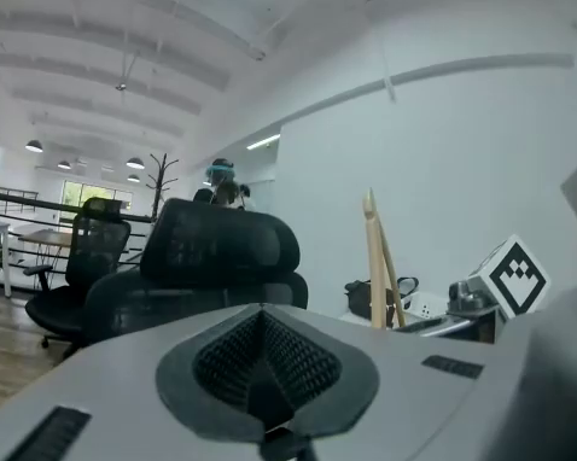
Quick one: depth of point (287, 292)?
Around 0.51 metres
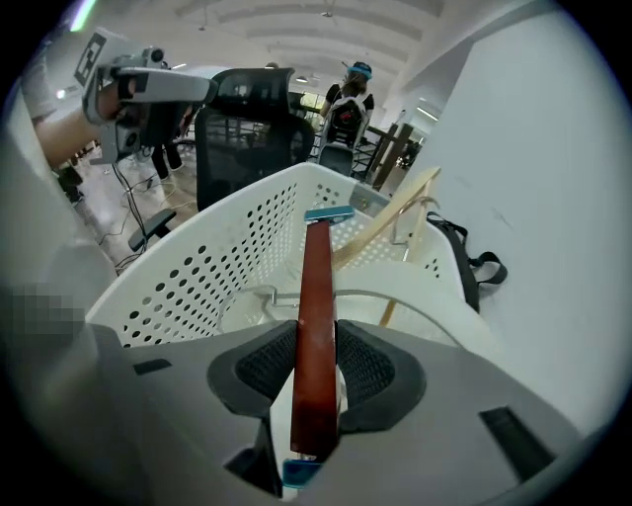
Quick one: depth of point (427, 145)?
Around 0.85 metres
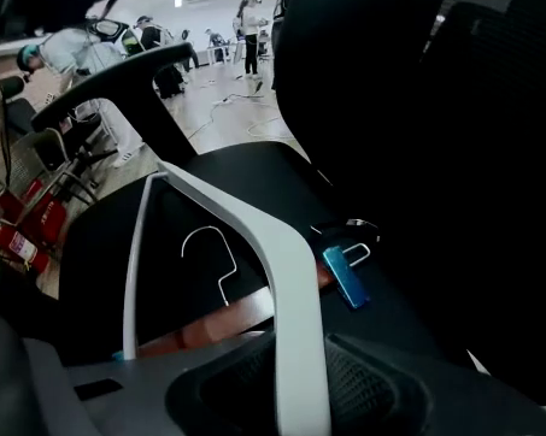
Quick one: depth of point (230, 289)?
Around 0.18 metres
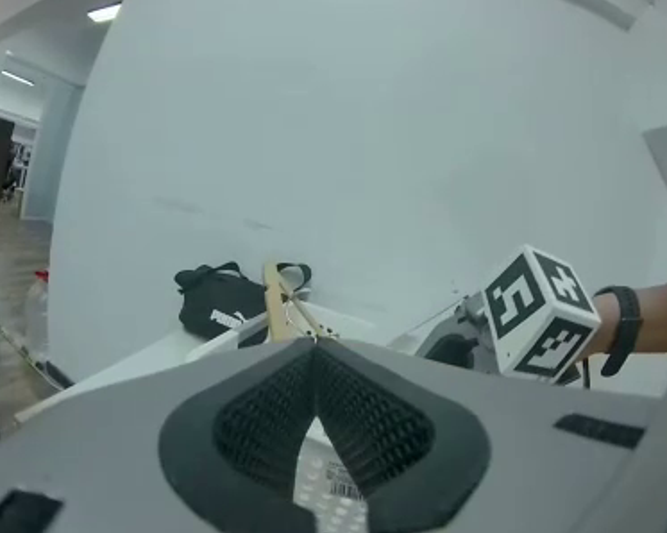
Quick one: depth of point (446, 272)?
Around 0.73 metres
